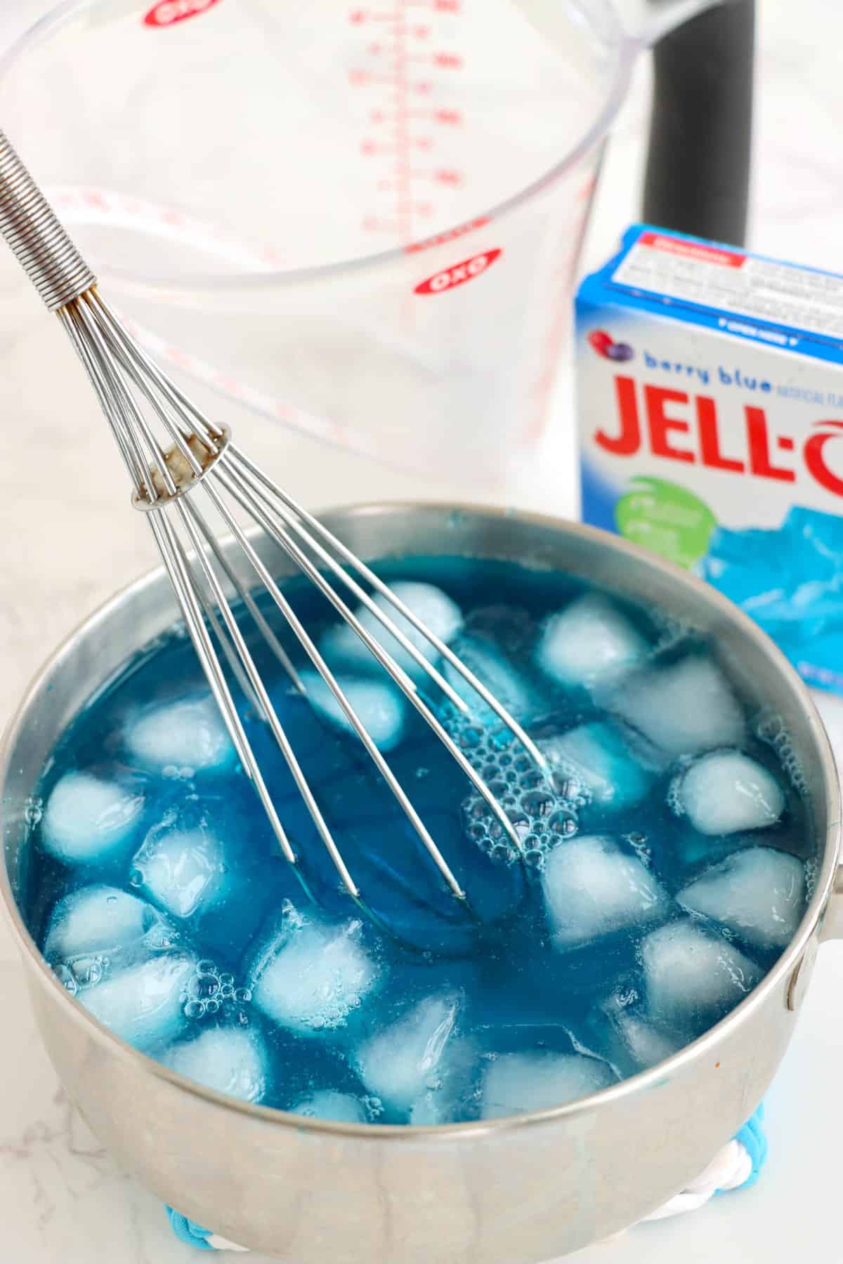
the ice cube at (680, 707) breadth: 3.1cm
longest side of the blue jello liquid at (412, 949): 16.6cm
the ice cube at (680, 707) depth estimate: 48.7cm
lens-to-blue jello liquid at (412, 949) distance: 43.8cm
